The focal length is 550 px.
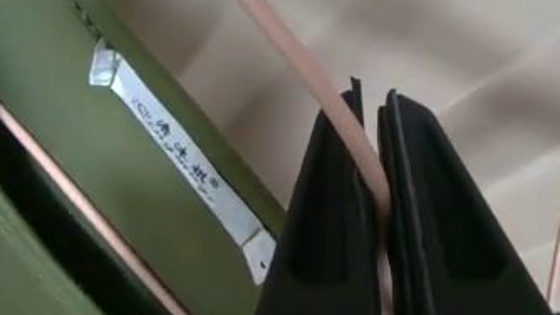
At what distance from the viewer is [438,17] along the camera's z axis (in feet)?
1.300

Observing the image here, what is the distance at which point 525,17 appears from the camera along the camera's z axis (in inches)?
15.44

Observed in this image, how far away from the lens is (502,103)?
47.0 centimetres

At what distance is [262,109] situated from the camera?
1.776 ft

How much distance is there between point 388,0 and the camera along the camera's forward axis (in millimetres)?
393

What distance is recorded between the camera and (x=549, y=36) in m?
0.399

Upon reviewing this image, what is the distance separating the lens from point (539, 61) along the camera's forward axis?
16.38 inches

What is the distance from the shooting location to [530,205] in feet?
2.110
